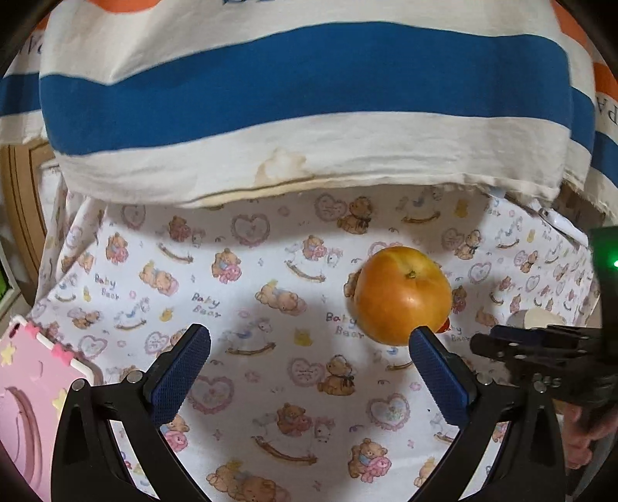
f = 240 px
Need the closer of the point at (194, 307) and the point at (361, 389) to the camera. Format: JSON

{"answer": "point at (361, 389)"}

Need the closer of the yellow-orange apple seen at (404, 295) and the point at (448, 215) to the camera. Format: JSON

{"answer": "yellow-orange apple seen at (404, 295)"}

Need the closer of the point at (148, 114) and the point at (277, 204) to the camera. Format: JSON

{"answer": "point at (148, 114)"}

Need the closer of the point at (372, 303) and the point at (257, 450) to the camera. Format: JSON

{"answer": "point at (257, 450)"}

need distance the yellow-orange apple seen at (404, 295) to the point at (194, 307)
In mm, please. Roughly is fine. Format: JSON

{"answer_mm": 184}

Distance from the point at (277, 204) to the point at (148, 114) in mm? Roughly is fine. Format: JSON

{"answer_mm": 132}

